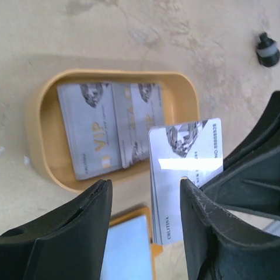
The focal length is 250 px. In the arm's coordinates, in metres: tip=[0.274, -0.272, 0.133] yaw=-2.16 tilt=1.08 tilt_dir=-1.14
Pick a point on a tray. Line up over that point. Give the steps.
Tray: pixel (38, 129)
Going straight down, the gripper lands at: (61, 171)
Gap right in the image: about -0.034 m
Gap up in the image: about 0.035 m
Image right, in the arm's axes = (cos(yaw), sin(yaw)) = (cos(-2.16), sin(-2.16)) = (-0.556, -0.831)
Image up, in the arm's axes = (-sin(yaw), cos(yaw)) = (0.831, -0.556)
Move = gap right * image right + gap up * image up = -0.034 * (-0.556, -0.831) + 0.035 * (0.831, -0.556) = (0.048, 0.009) m
Target = tip + move = (0.274, -0.272) + (0.048, 0.009) = (0.322, -0.263) m
Length of the move = sqrt(0.048^2 + 0.009^2) = 0.049 m
Lined up before moving (within 0.02 m)? 0.049 >= 0.02, so no
